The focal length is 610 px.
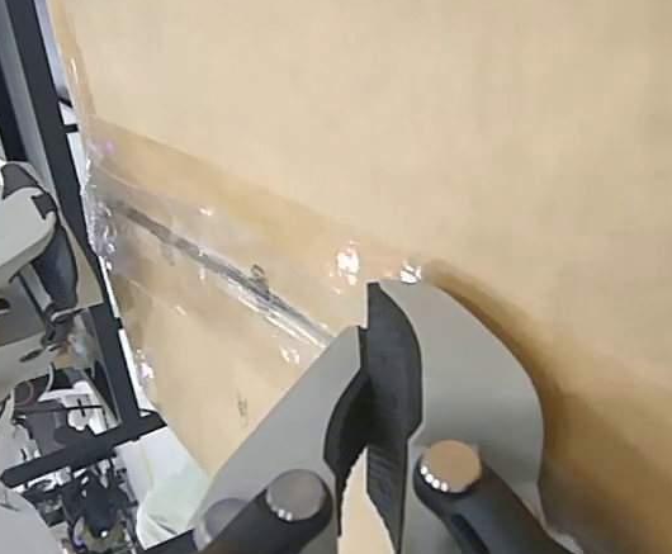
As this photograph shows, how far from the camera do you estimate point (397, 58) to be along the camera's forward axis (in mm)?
104

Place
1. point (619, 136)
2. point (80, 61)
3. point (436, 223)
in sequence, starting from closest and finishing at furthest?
point (619, 136) → point (436, 223) → point (80, 61)

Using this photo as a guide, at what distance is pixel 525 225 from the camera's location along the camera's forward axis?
9.3 centimetres

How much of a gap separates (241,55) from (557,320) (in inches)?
3.76

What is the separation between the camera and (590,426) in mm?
93

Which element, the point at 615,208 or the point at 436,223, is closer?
the point at 615,208

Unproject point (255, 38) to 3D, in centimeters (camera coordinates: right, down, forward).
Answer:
(-1.8, -5.1, 13.7)

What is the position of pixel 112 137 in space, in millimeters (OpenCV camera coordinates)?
(-83, -49, 235)

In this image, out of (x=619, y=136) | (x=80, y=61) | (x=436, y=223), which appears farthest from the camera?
(x=80, y=61)

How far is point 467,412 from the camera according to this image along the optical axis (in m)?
0.088

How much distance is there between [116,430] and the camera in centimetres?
78.3

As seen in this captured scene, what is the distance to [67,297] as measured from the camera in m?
0.253

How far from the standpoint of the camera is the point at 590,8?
0.074 m

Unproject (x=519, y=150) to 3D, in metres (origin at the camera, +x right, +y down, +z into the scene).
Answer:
(0.027, -0.018, 0.090)

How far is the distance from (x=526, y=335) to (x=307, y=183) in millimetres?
60

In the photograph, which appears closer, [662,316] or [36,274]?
[662,316]

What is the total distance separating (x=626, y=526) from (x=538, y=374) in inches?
1.09

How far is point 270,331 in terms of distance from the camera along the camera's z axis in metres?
0.176

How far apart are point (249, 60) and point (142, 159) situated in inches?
3.48

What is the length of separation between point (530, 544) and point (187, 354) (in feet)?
0.614

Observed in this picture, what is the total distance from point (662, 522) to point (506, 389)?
3.1 cm

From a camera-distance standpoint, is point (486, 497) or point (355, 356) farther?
point (355, 356)

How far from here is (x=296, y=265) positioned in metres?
0.151
